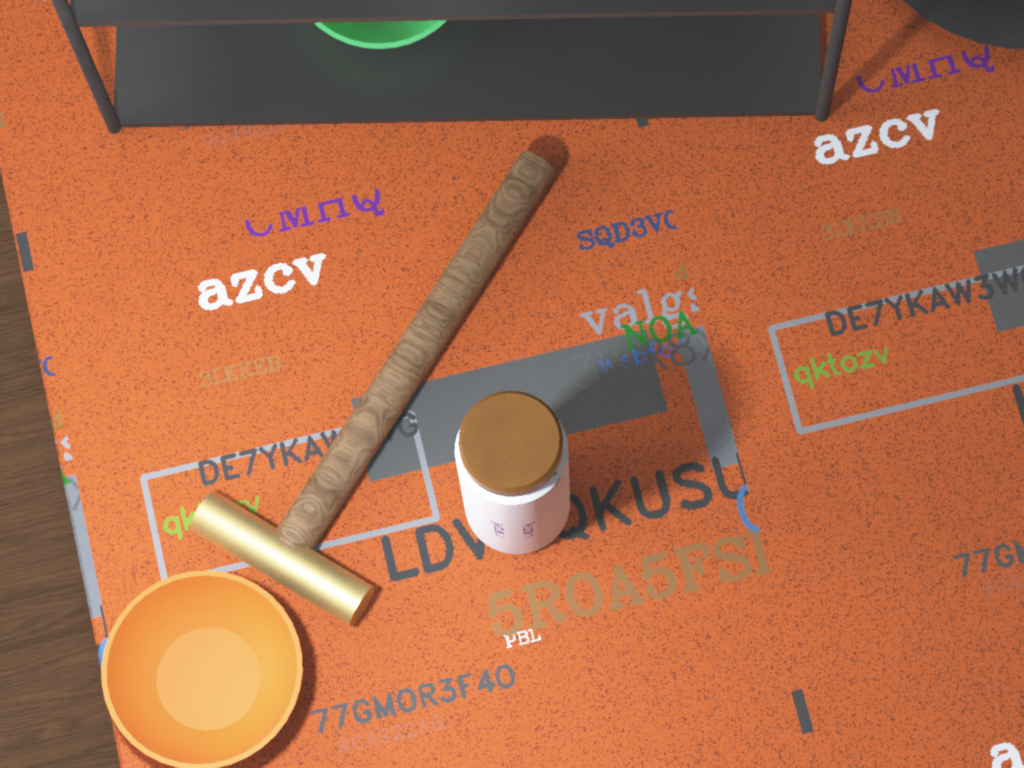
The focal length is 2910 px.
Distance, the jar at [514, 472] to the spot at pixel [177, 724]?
0.27 m
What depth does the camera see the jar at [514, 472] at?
1.56 m
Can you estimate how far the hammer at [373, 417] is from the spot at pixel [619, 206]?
0.20 m
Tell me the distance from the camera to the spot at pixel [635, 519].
1.70 m
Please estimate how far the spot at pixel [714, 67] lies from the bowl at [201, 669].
0.48 m
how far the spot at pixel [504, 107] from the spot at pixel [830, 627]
0.37 m
